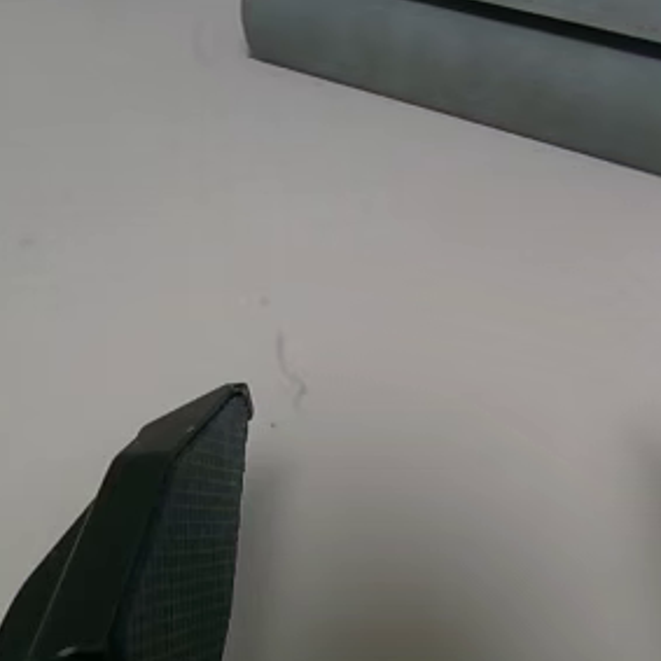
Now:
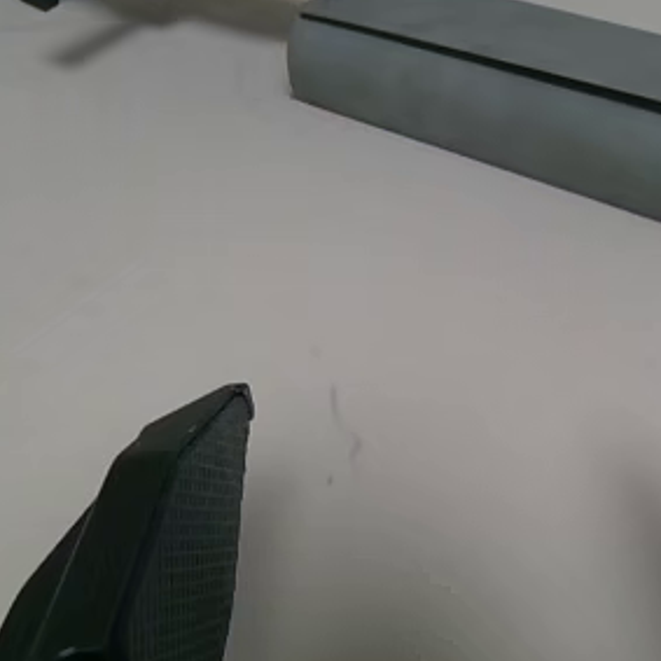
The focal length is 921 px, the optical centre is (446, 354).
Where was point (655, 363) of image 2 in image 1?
[611, 300]
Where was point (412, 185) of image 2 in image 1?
[367, 133]
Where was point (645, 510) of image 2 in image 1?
[597, 443]
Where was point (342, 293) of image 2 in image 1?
[291, 237]
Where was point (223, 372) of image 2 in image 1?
[166, 316]
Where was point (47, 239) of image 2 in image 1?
out of view
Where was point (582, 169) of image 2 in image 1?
[540, 111]
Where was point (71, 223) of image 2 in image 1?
[16, 174]
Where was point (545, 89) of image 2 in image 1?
[499, 29]
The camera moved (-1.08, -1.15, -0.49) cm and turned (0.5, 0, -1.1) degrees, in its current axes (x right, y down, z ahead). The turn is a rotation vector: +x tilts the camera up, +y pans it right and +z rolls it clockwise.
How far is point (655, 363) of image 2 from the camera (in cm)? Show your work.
Match in image 1: (611, 300)
Lens distortion: small
Without the rotation = (611, 300) rotated by (-0.5, 0, 1.1) degrees = (612, 311)
Disparity in y = 311 - 363 = -52 px
Pixels from centre = 311 - 354 = -43 px
Depth = (focal length * move down - pixels from centre * move ahead) / disparity = (921 * (-1.15) - (-43) * (-0.49)) / (-52) = (-1059.15 - 21.07) / (-52) = -1080.22 / (-52) = 20.8 cm
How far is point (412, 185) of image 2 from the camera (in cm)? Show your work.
Match in image 1: (367, 133)
Lens distortion: small
Without the rotation = (367, 133) rotated by (-0.5, 0, 1.1) degrees = (371, 140)
Disparity in y = 140 - 185 = -45 px
Pixels from centre = 140 - 354 = -214 px
Depth = (focal length * move down - pixels from centre * move ahead) / disparity = (921 * (-1.15) - (-214) * (-0.49)) / (-45) = (-1059.15 - 104.86) / (-45) = -1164.01 / (-45) = 25.9 cm
